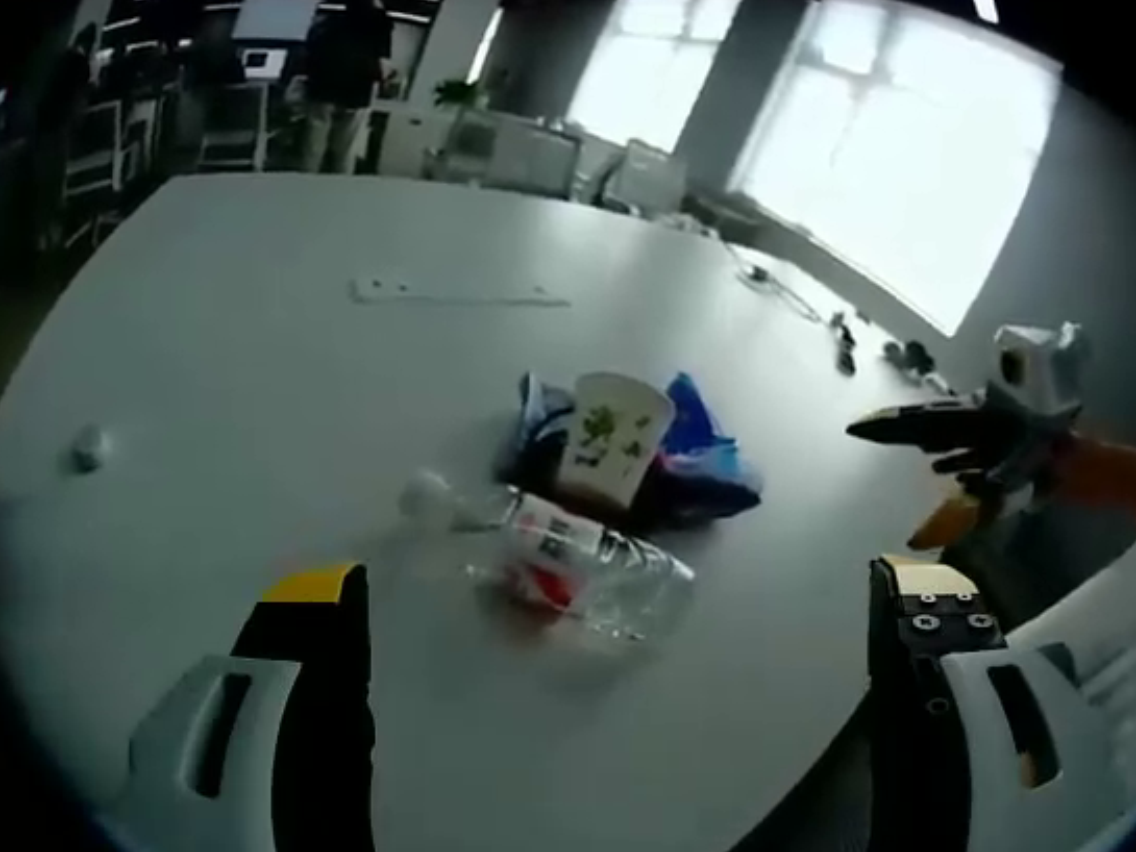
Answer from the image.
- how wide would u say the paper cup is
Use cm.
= 5.9
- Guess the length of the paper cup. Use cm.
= 8.6
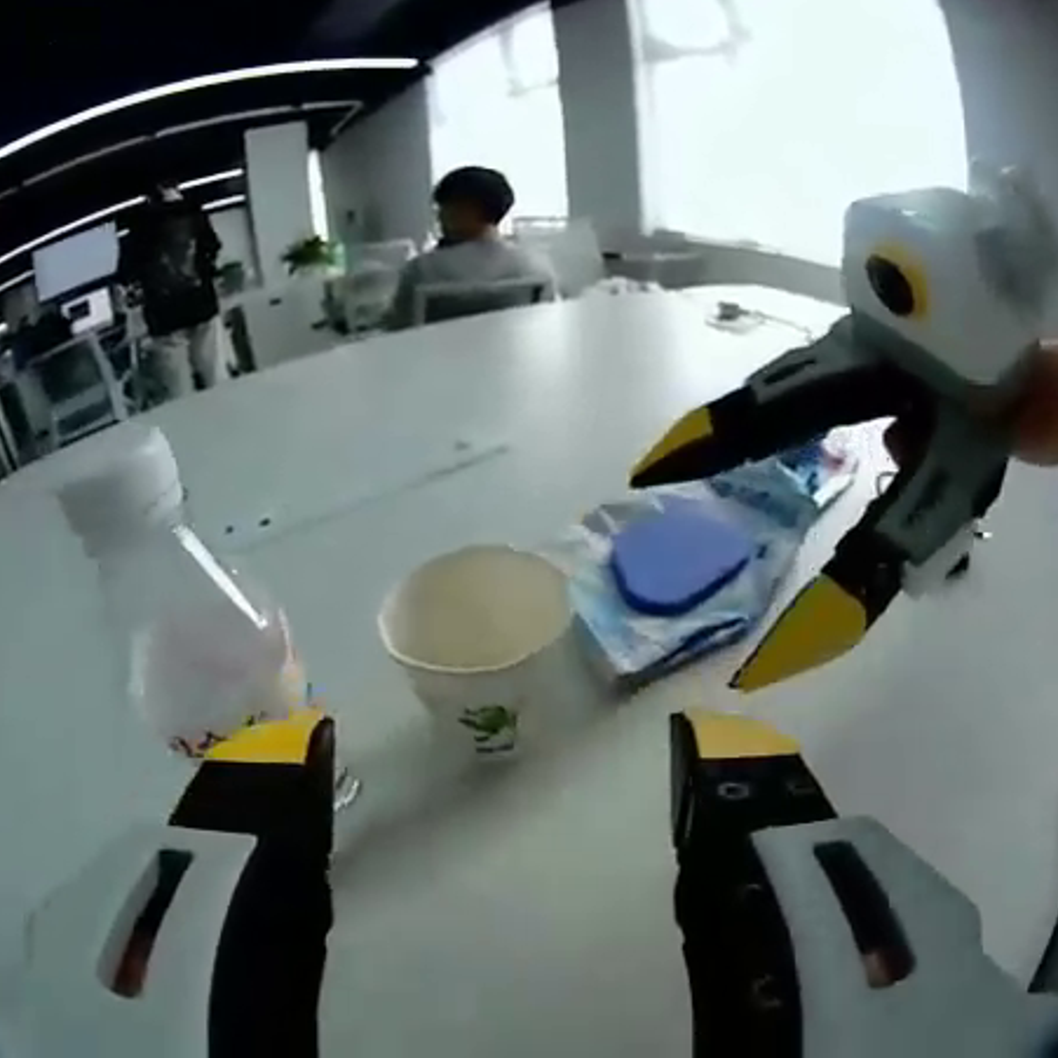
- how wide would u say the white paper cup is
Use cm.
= 6.7
